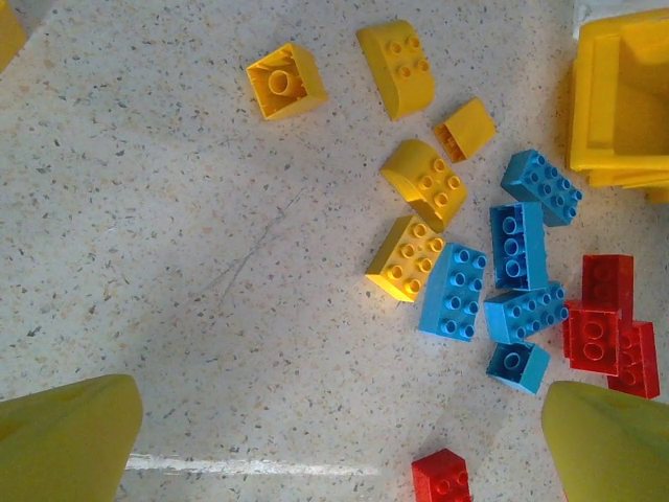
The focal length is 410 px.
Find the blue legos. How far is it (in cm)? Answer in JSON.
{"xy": [453, 291], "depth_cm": 27.4}
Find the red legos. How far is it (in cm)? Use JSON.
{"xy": [601, 323], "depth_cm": 31.3}
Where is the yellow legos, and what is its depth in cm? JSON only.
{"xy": [407, 255], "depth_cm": 25.9}
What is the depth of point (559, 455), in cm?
8.7
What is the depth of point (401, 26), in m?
0.268
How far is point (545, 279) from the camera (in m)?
0.293
